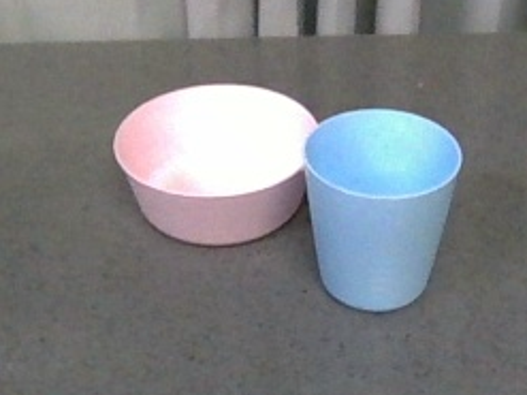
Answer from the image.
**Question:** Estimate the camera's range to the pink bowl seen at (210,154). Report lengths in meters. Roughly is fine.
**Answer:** About 0.55 meters.

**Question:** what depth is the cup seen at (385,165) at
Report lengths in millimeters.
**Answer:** About 455 millimeters.

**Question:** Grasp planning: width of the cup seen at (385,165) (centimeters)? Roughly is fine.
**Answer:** About 7 centimeters.

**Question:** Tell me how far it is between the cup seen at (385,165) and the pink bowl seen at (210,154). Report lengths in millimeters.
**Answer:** About 138 millimeters.

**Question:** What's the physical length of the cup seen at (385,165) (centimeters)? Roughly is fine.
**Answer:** About 10 centimeters.

